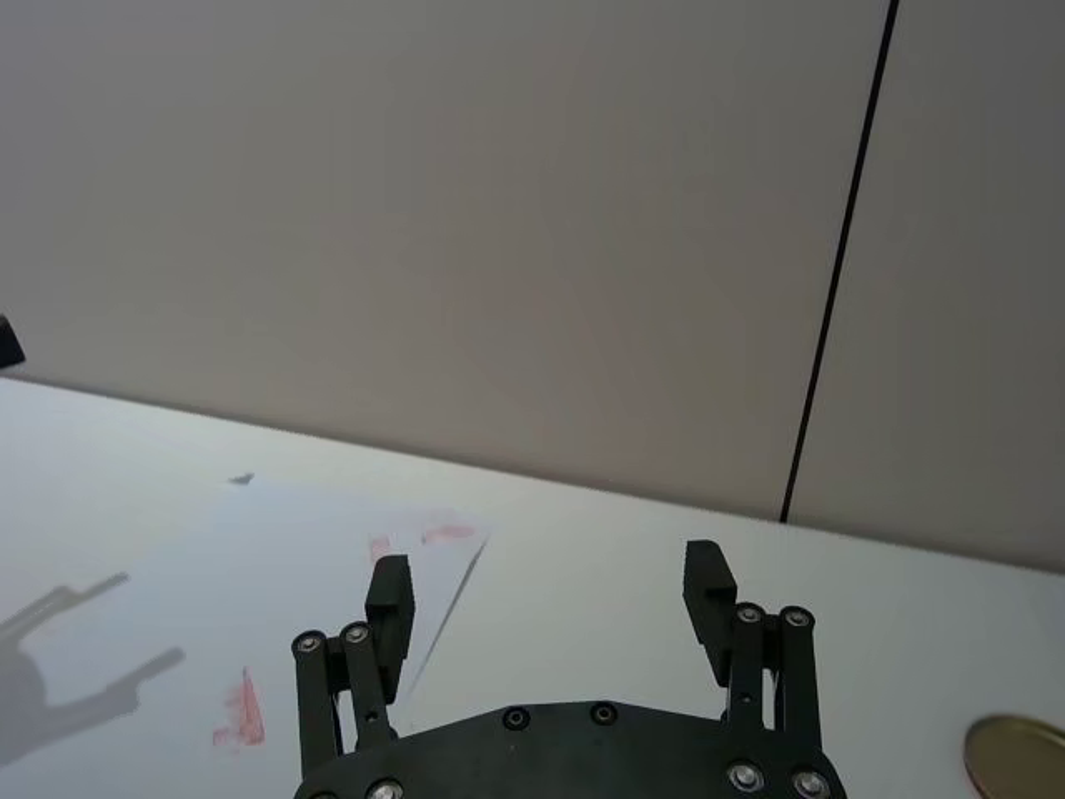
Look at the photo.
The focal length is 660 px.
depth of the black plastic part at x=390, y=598 Around 149 millimeters
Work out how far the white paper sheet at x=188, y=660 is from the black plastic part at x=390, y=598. Around 270 millimeters
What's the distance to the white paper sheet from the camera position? Around 351 millimeters
